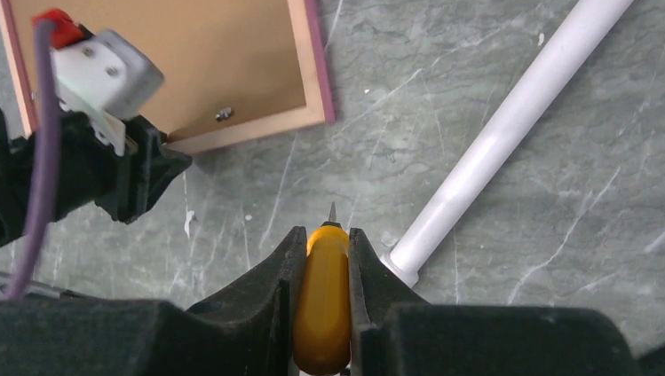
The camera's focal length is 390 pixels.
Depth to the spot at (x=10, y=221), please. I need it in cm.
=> 23.5 cm
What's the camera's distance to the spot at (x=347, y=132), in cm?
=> 32.7 cm
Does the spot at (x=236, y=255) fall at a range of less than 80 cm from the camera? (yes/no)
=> Yes
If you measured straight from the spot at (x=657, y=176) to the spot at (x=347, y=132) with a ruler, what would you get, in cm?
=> 21.7 cm
